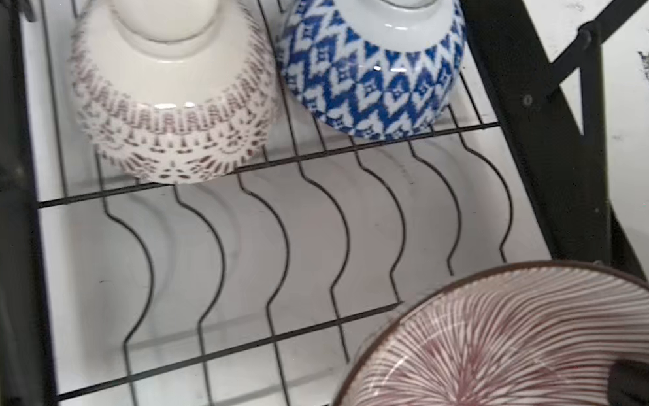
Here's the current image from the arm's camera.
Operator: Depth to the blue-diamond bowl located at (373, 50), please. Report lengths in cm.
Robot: Roughly 23.9 centimeters from the viewpoint.
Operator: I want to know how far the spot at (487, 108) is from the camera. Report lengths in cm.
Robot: 32.8 centimeters or so.
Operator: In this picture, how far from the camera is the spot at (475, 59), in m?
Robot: Looks like 0.313 meters.
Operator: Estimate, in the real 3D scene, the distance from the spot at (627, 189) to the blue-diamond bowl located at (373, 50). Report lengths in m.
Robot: They're about 0.223 meters apart.
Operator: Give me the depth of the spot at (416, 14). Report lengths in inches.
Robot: Estimated at 9.3 inches.
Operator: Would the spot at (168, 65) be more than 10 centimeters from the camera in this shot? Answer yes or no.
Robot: Yes.
